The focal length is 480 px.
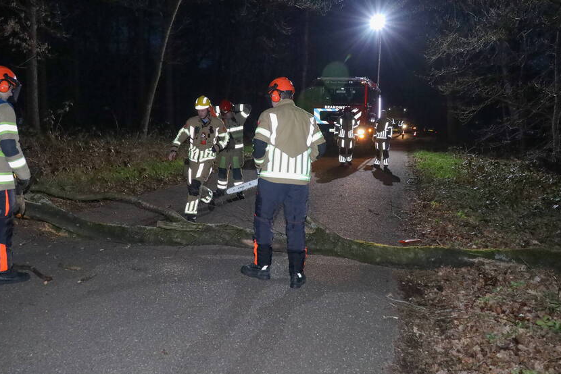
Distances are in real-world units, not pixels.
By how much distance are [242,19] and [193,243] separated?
1101 inches

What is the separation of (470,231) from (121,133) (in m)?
13.3

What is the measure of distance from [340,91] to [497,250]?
15999 millimetres

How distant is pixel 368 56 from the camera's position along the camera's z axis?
49668 millimetres

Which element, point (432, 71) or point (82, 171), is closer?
point (82, 171)

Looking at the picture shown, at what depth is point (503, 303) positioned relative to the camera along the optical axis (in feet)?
15.3

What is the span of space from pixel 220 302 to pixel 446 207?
6.25 m

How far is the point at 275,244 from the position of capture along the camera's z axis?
574 cm

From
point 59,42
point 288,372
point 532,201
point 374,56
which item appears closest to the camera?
point 288,372

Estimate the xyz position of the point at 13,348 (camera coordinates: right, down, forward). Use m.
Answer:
(-1.95, 1.18, 3.48)

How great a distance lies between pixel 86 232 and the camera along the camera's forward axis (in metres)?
6.06

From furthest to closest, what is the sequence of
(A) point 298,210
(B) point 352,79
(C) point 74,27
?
1. (C) point 74,27
2. (B) point 352,79
3. (A) point 298,210

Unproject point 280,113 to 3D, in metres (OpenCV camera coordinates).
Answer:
(0.00, -0.74, 4.84)

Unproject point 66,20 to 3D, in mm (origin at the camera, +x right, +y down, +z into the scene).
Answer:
(-13500, -10516, 29744)

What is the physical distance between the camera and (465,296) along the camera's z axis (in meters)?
4.84

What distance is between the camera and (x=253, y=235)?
577 centimetres

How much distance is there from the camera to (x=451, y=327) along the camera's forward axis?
4.24m

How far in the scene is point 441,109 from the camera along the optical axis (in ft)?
171

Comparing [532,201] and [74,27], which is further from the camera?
[74,27]

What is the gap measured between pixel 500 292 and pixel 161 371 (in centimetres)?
343

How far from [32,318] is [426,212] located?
23.2 ft

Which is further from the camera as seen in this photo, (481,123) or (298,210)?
(481,123)

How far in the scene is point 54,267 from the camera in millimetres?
5083
